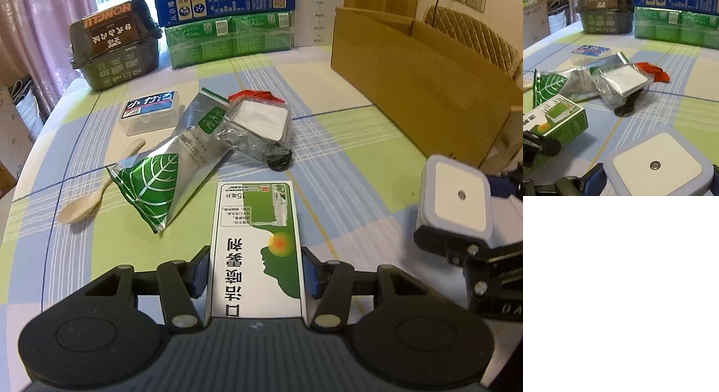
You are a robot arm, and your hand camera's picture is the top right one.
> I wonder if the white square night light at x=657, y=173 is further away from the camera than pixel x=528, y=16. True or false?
false
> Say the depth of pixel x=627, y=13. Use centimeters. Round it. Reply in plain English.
Measured from the camera, pixel x=627, y=13 is 57 centimeters away.
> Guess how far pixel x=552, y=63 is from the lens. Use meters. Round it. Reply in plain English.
Pixel x=552, y=63 appears at a camera distance of 0.48 meters.
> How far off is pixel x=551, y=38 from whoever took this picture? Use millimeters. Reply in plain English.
The estimated depth of pixel x=551, y=38 from the camera is 648 millimeters.
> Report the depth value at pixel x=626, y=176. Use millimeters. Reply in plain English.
Looking through the camera, pixel x=626, y=176 is about 115 millimeters away.
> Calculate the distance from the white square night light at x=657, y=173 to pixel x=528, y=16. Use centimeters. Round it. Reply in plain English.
The distance separating the white square night light at x=657, y=173 and pixel x=528, y=16 is roughly 134 centimeters.
